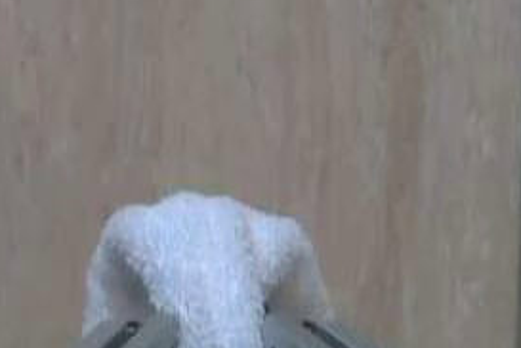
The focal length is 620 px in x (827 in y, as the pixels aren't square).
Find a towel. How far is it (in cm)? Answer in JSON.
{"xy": [193, 274], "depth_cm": 17.8}
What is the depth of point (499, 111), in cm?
38.7
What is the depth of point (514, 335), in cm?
38.2
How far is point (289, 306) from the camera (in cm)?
18.8
